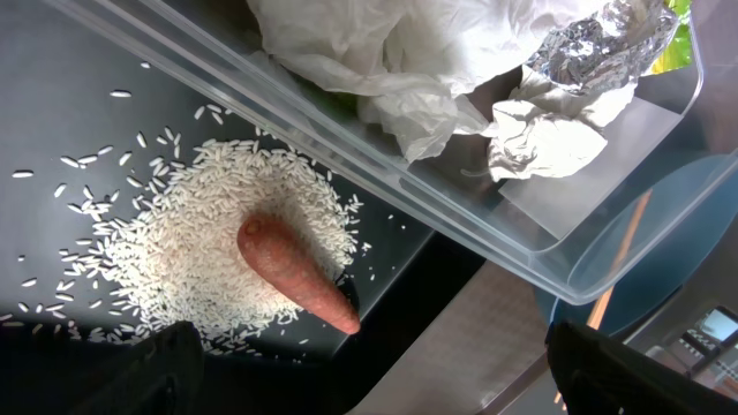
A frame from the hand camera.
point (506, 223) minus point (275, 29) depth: 3.6 inches.
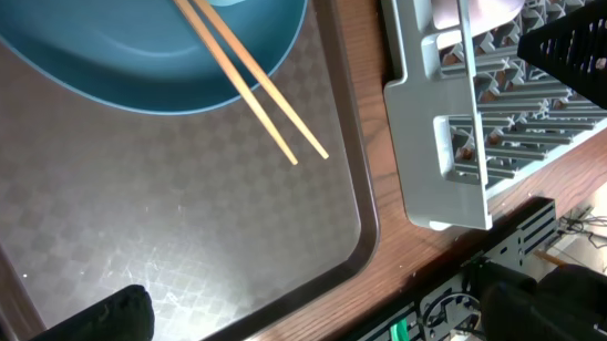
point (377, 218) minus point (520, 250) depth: -4.8 inches.
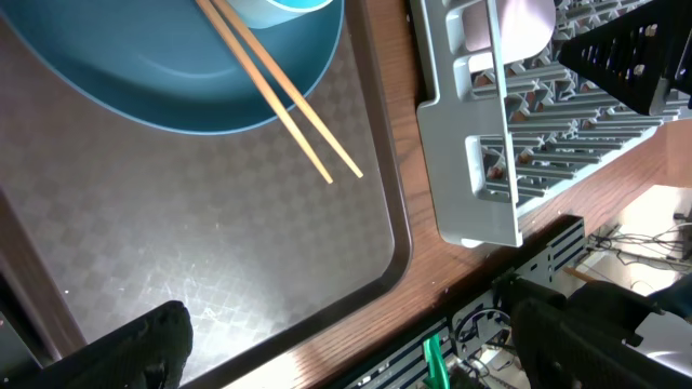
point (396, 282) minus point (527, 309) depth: 11.0 inches.
